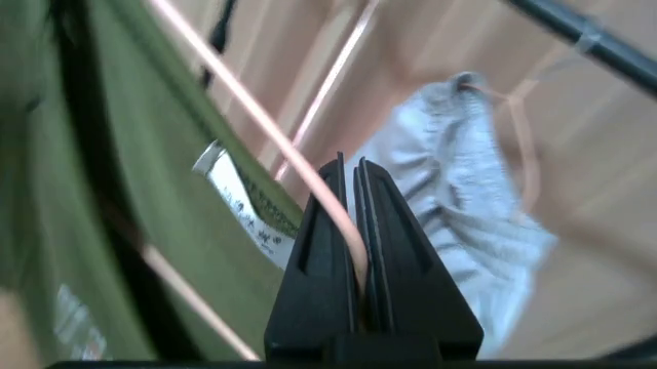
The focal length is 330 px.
the surface at (608, 304) depth estimate - 51.7 cm
the surface at (628, 192) z distance from camera - 44.8 cm
the surface at (517, 346) vs the surface at (498, 244) farther - the surface at (517, 346)
